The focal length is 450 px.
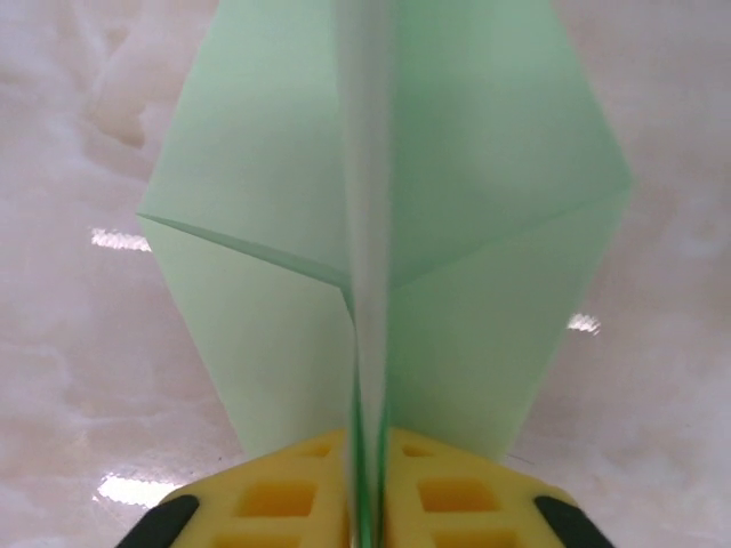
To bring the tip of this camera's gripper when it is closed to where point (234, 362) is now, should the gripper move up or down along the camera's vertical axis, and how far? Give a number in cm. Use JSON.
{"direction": "up", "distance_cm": 1.7}

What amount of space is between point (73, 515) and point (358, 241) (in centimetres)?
9.0

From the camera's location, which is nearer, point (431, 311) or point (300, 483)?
point (300, 483)

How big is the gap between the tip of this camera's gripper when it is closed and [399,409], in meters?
0.01

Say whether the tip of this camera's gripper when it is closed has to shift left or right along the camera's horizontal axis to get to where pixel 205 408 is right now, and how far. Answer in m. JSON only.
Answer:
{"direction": "left", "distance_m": 0.037}

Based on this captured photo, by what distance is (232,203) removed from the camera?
3.79 inches

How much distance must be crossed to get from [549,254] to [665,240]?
29 millimetres

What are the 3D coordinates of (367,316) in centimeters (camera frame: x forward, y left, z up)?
(9.7, 0.0, -0.8)

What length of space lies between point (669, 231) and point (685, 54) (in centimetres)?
3.9

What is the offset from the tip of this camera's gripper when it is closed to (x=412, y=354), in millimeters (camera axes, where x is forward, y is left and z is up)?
(4, -9, 19)

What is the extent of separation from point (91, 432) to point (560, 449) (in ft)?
0.35

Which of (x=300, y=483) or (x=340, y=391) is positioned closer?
(x=300, y=483)

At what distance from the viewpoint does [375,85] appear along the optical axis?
9.6cm

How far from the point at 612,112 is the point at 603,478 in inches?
3.33

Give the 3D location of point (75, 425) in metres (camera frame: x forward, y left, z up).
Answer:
(0.099, 0.065, -0.033)

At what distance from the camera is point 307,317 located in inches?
3.80

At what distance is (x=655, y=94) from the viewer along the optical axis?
9.9 centimetres

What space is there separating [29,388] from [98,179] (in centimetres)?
4.9

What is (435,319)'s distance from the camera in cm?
9.7

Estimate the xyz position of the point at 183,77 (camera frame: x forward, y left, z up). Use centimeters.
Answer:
(9.5, 3.9, 4.3)

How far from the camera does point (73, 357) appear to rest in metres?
0.10

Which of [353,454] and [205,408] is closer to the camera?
[353,454]

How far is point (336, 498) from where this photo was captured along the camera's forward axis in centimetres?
6.3

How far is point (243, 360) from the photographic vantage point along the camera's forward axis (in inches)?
3.84

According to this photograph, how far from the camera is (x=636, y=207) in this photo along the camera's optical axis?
0.331ft
